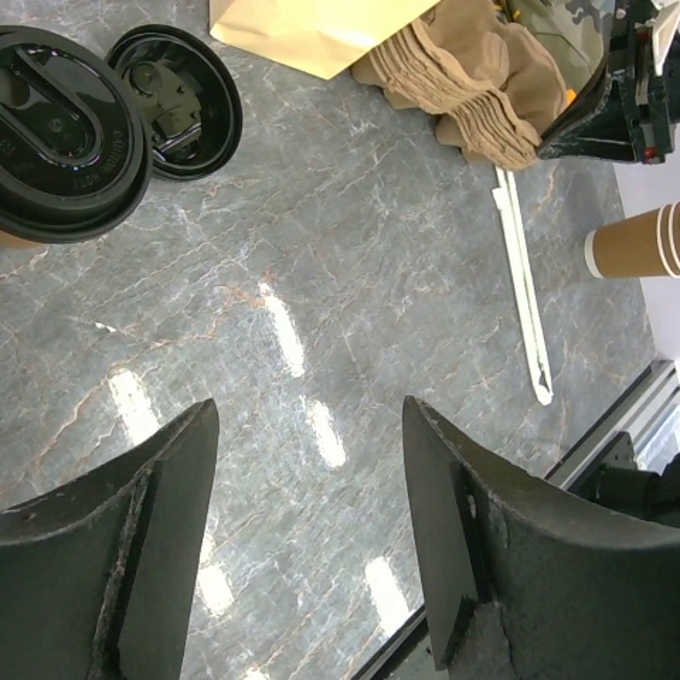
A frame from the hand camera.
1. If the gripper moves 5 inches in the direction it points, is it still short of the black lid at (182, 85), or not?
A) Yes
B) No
A) Yes
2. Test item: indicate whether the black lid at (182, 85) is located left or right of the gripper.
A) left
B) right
A) left
